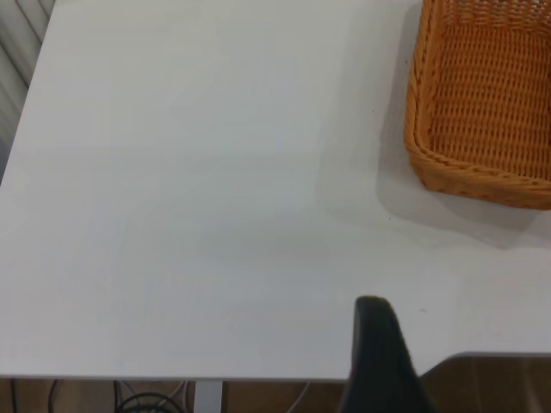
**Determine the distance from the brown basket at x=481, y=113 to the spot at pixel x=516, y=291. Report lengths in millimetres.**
193 mm

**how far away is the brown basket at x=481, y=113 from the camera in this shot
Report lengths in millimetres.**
561 mm

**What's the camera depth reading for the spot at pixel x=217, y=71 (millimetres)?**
598 mm

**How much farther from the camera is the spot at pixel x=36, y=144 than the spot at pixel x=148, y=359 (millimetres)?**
97 mm

